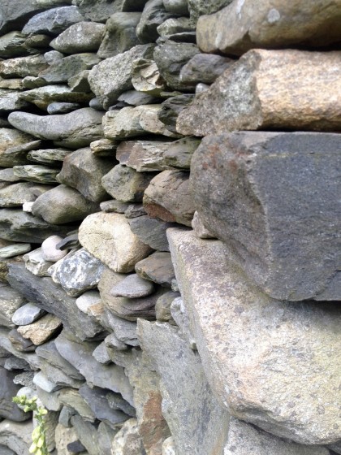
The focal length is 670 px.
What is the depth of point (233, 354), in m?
1.363
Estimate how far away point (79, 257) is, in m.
2.038
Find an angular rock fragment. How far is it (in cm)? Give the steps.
Pixel: (112, 241)
Opposite edges: (84, 220), (140, 260)
Apparent size = √((140 - 84)² + (260 - 220)²) = 69 px
Actual size ≈ 19.4 cm
Depth = focal length × actual size / apparent size = 670 × 19.4 / 69 = 188.4 cm
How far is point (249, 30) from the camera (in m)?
1.320
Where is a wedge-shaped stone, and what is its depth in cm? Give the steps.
Pixel: (62, 126)
Opposite edges: (10, 123), (101, 129)
Apparent size = √((101 - 10)² + (129 - 123)²) = 91 px
Actual size ≈ 27.7 cm
Depth = focal length × actual size / apparent size = 670 × 27.7 / 91 = 203.9 cm
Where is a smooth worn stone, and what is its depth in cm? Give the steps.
Pixel: (53, 301)
Opposite edges: (10, 268), (99, 335)
Apparent size = √((99 - 10)² + (335 - 268)²) = 111 px
Actual size ≈ 36.1 cm
Depth = focal length × actual size / apparent size = 670 × 36.1 / 111 = 217.9 cm
